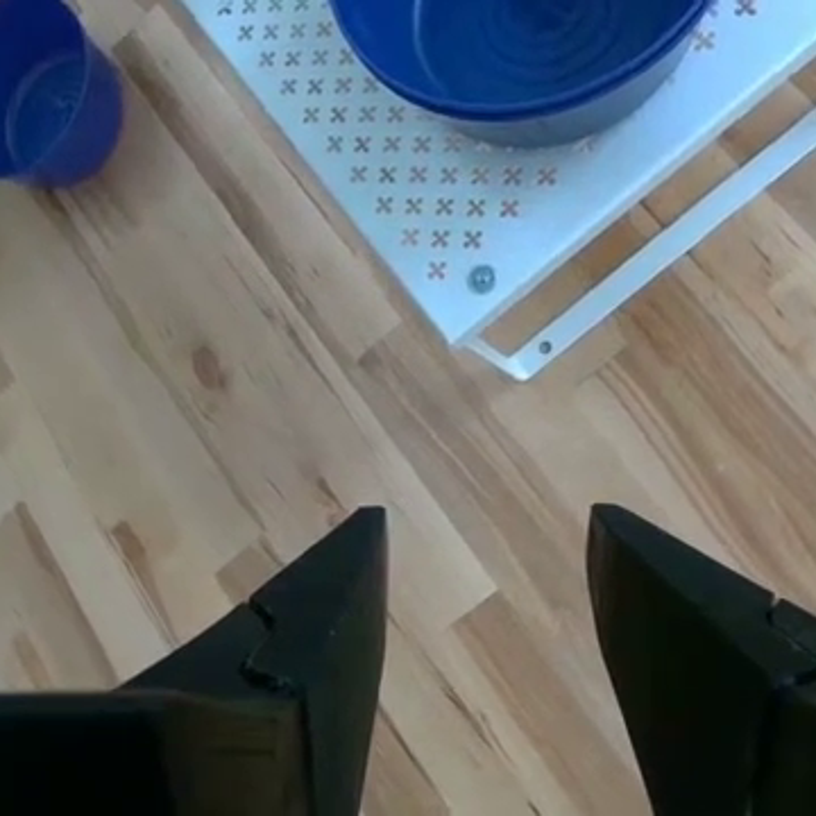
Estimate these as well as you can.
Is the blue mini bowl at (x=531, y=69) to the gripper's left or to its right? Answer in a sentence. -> Horizontally, the blue mini bowl at (x=531, y=69) is offset from the gripper to the right.
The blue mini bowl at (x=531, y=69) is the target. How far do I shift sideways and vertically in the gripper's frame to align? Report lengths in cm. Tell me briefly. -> Move 2.3 centimeters right and 7.6 centimeters up.
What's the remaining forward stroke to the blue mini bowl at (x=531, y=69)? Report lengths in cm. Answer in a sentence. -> Along the gripper's pointing direction, the blue mini bowl at (x=531, y=69) lies ahead of the fingertips by 16.6 centimeters.
